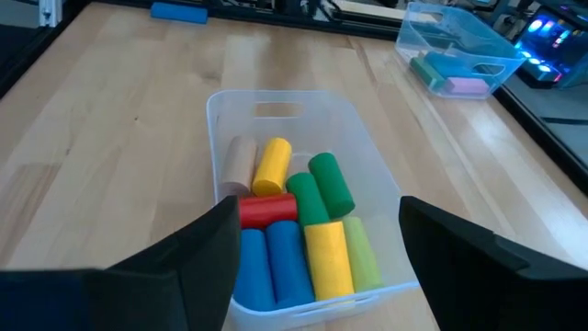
Operator: Are both of these false from the camera's view: 'the green block at [366, 275] is right of the gripper' and 'the gripper is left of the green block at [366, 275]'?
Robot: No.
Operator: Suppose a straight sweep across the picture passes the long blue block at [254, 289] and then the green block at [366, 275]. Does it end on the right or left side?
Robot: Right.
